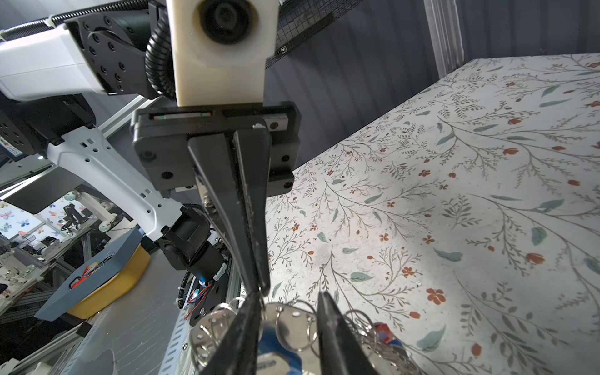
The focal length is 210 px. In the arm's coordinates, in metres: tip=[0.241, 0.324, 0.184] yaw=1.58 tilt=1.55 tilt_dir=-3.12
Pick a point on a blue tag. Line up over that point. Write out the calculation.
Blue tag: at (276, 354)
Going straight down, the gripper lands at: (307, 327)
Gap right in the image ≈ -0.015 m
Gap up in the image ≈ -0.009 m
Image right, in the arm's axes = (cos(yaw), sin(yaw)) = (cos(1.58), sin(1.58)) = (-0.009, 1.000)
Image up, in the arm's axes = (-sin(yaw), cos(yaw)) = (-1.000, -0.009)
Move = gap right × image right + gap up × image up = -0.015 × (-0.009, 1.000) + (-0.009) × (-1.000, -0.009) = (0.009, -0.015) m
New position = tip + move = (0.241, 0.324) + (0.009, -0.015) = (0.250, 0.309) m
Distance to move = √(0.009² + (-0.015)²) = 0.017 m
Lined up before moving (within 0.02 m)? 0.017 < 0.02, so yes
